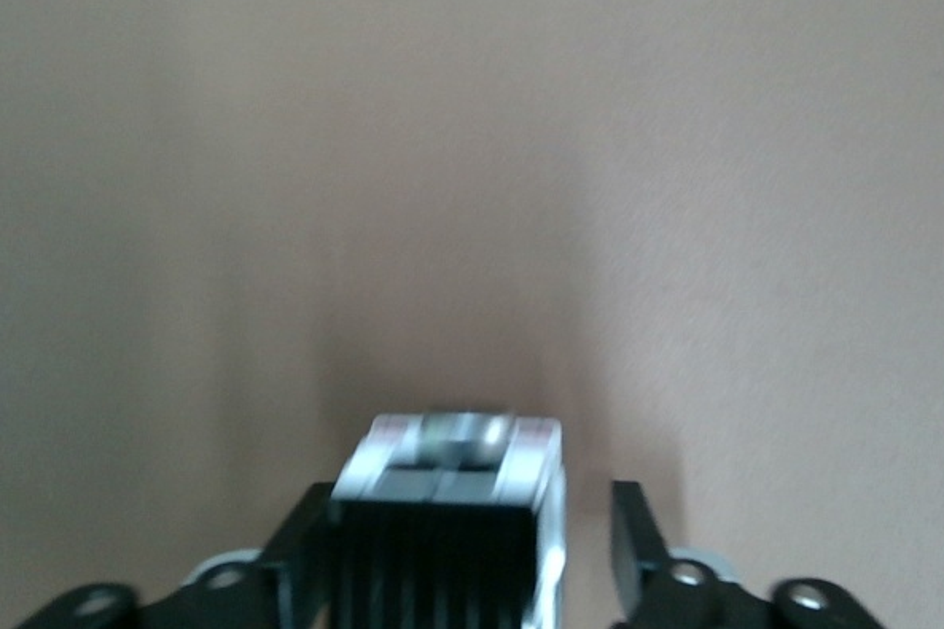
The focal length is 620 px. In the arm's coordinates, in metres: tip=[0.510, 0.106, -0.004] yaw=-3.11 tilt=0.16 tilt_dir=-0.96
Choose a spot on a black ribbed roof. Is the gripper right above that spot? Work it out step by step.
Black ribbed roof: at (441, 570)
Where the gripper would land: (475, 506)
Gap right in the image ≈ 0.000 m
Gap up in the image ≈ 0.001 m
Image right, in the arm's axes = (cos(yaw), sin(yaw)) = (cos(-3.11), sin(-3.11)) = (-1.000, -0.032)
Image up, in the arm's axes = (-sin(yaw), cos(yaw)) = (0.032, -1.000)
Move = gap right × image right + gap up × image up = 0.000 × (-1.000, -0.032) + 0.001 × (0.032, -1.000) = (0.000, -0.001) m
Target = tip + move = (0.510, 0.106) + (0.000, -0.001) = (0.510, 0.105) m
Distance to move = √(0.000² + (-0.001)²) = 0.001 m
Lined up (within 0.02 m)? 0.001 < 0.02, so yes
